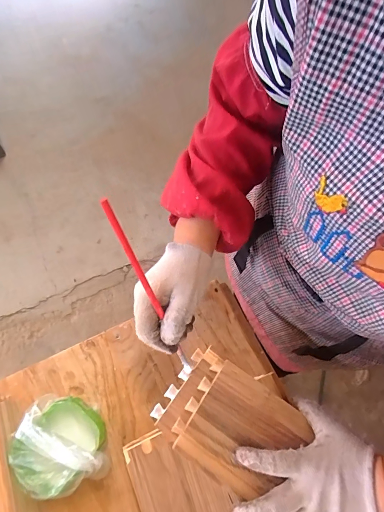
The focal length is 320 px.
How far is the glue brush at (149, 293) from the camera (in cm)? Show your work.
Opposite edges: (102, 199), (190, 373)
True span parallel to the image plane ≈ 20.4 cm
Span in pixels = √((190 - 102)² + (373 - 199)²) = 195 px
Distance = focal length · true span / span in pixels = 320 · 20.4 / 195 = 33.5 cm
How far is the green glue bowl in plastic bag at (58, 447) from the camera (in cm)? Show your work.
Opposite edges: (50, 394), (50, 499)
True span parallel to the image plane ≈ 13.2 cm
Span in pixels = 499 - 394 = 105 px
Distance = focal length · true span / span in pixels = 320 · 13.2 / 105 = 40.2 cm
